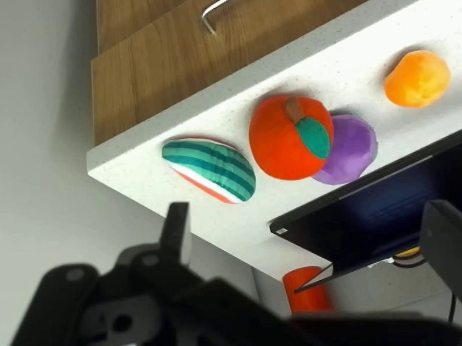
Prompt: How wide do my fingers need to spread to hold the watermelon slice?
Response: Approximately 0.05 meters

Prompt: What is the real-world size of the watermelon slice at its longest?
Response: Approximately 0.11 meters

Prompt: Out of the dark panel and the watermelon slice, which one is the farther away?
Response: The dark panel

